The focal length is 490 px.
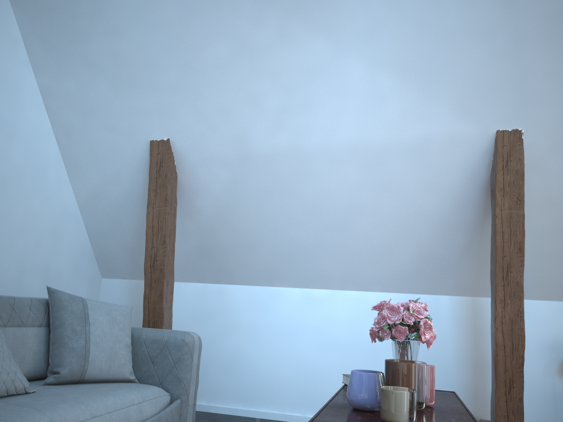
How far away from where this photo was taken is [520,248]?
2758 mm

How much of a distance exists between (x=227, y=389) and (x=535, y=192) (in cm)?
253

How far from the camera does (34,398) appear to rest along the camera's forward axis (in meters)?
1.99

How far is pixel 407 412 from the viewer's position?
4.04 ft

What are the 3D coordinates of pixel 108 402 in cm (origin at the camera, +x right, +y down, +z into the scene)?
(-77, 85, 216)

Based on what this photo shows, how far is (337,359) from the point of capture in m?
3.52

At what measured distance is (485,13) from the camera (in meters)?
2.56

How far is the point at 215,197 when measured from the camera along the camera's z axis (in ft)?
11.4

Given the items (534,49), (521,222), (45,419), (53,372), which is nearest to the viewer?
(45,419)

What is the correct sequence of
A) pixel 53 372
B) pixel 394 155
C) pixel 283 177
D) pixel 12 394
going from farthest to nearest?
pixel 283 177, pixel 394 155, pixel 53 372, pixel 12 394

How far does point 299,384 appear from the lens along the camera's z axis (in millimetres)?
3540

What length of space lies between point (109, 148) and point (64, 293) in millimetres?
1260

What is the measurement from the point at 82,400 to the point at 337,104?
81.8 inches

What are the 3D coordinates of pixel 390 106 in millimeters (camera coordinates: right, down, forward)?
(649, -623, 2899)

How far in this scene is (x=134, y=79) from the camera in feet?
10.4

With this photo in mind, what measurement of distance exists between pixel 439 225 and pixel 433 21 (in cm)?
127

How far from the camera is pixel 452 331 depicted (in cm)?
338

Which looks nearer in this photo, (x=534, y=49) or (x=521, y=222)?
(x=534, y=49)

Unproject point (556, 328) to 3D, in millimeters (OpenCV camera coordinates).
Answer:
(1824, 778, 3231)

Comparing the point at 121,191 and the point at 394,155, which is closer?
the point at 394,155

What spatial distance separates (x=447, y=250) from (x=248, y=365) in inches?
65.7

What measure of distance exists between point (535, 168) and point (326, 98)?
1304mm

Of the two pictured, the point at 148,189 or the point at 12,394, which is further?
the point at 148,189
